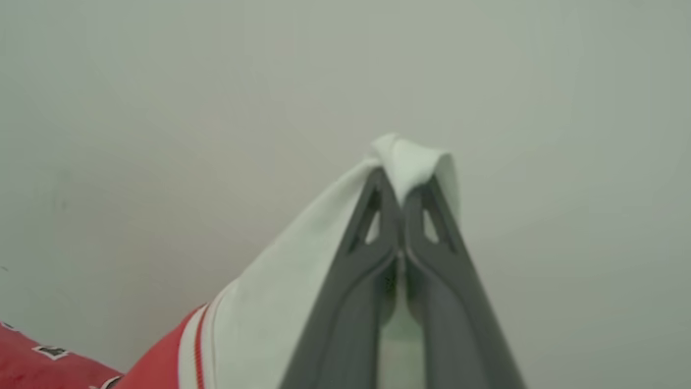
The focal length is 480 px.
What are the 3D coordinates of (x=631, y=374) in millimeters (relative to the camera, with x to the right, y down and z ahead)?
(179, 114, 289)

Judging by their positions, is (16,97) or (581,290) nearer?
(581,290)

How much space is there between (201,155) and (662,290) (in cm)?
31.9

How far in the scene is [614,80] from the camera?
0.777 ft

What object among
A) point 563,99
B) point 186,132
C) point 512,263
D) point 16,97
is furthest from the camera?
point 16,97

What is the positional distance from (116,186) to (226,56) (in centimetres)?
15.9

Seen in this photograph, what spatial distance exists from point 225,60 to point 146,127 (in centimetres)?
9.2

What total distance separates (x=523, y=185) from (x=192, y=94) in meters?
0.237

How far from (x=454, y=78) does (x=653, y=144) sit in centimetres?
11.5

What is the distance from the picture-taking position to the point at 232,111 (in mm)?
340

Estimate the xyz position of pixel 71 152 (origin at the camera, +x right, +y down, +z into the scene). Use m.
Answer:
(-0.229, -0.036, 0.419)

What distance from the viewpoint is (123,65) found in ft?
1.201

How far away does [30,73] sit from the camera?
40.8cm

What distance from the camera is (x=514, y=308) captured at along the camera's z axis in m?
0.305

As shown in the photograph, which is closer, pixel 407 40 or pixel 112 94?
pixel 407 40

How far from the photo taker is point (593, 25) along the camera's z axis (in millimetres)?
232

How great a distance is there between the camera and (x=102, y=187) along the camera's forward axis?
41.7 cm

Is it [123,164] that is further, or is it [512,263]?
[123,164]

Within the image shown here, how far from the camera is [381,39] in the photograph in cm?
28.1

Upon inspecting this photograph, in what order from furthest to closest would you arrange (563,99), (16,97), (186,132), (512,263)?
1. (16,97)
2. (186,132)
3. (512,263)
4. (563,99)

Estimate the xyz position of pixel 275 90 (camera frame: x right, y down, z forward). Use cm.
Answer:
(-4.7, -7.0, 32.1)

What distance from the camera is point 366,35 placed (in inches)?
11.16

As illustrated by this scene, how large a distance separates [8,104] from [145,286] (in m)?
0.197
